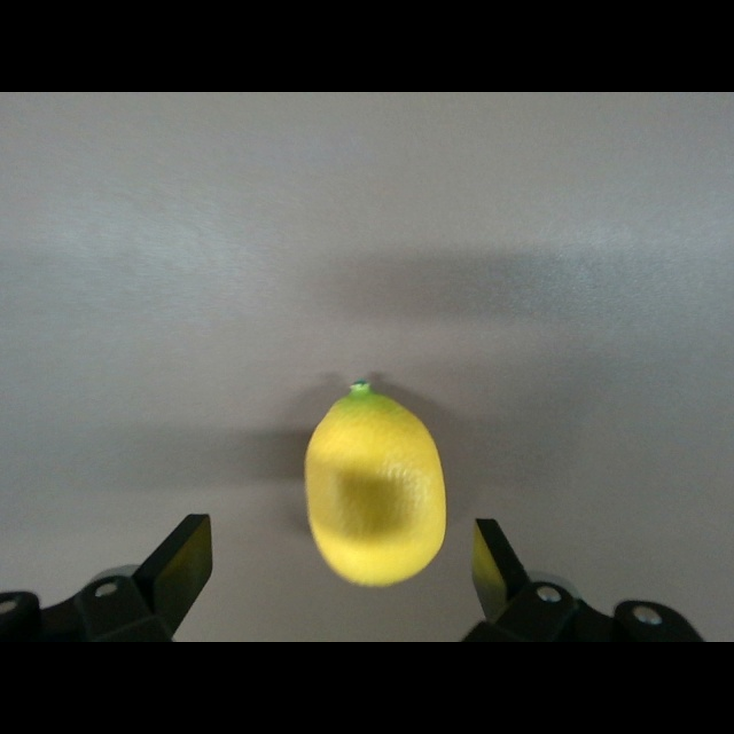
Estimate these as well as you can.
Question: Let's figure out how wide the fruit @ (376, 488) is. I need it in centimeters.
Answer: Around 6.1 cm

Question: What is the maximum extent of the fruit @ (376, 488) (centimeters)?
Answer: Around 9.1 cm

